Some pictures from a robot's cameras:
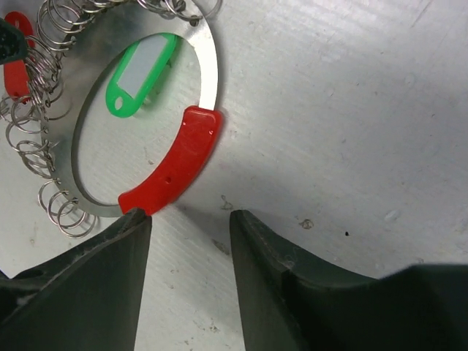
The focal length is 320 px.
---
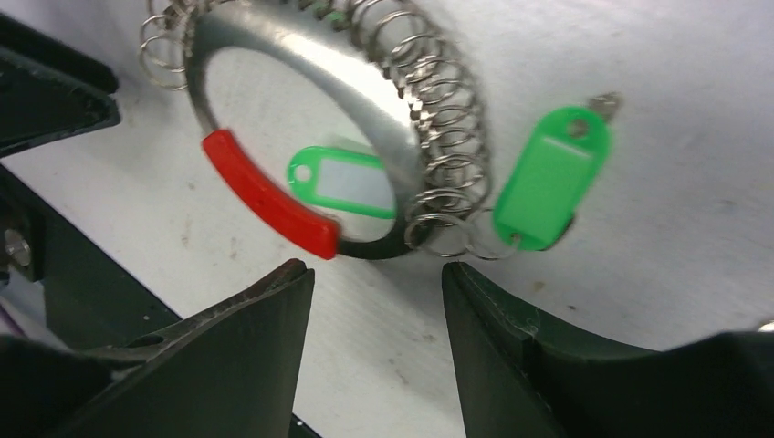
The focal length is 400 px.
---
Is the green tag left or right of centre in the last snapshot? right
